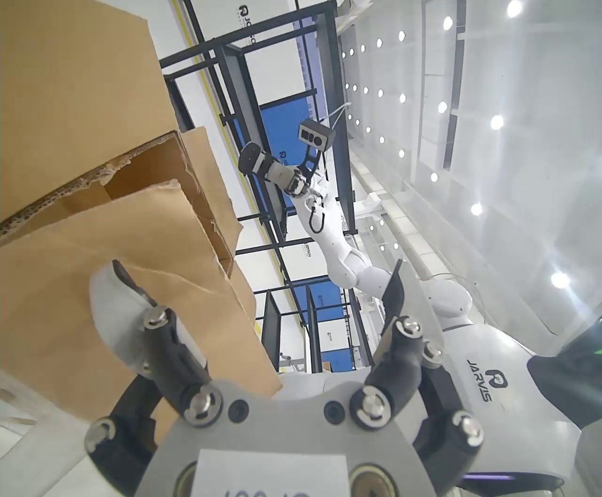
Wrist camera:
| true distance pixel (66, 64) to pixel (189, 27) | 3.05 m |
| measured depth of pixel (206, 162) | 0.38 m |
| pixel (48, 160)–pixel (505, 186) distance | 5.29 m |
